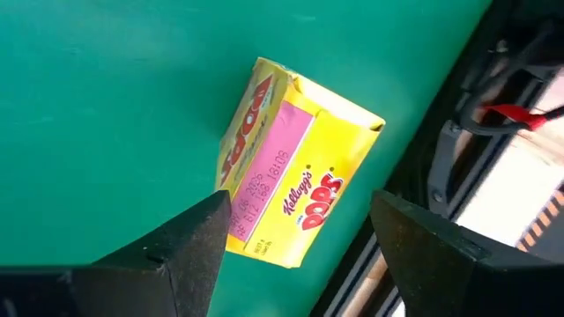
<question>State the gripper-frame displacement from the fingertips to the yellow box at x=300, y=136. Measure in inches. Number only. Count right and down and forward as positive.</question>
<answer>[-0.2, -1.1, +0.1]</answer>
